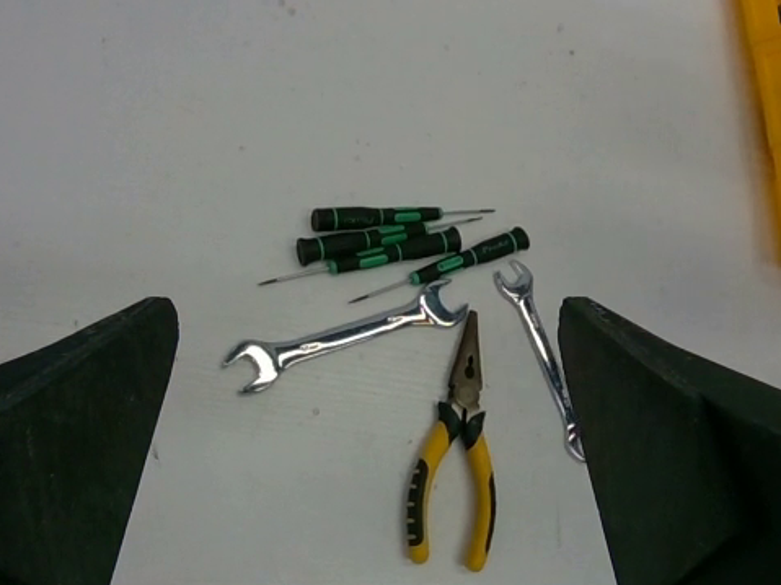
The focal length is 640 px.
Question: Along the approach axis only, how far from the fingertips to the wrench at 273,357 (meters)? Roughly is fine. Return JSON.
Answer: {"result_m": 0.11}

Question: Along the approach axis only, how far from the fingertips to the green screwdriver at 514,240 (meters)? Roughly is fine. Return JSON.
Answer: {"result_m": 0.22}

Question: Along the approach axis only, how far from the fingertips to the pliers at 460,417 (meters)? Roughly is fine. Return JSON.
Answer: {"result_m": 0.09}

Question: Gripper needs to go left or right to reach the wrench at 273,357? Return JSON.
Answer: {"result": "left"}

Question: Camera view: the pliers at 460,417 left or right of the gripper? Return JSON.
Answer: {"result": "right"}

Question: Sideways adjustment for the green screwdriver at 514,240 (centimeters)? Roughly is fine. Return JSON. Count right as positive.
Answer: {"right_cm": 10}

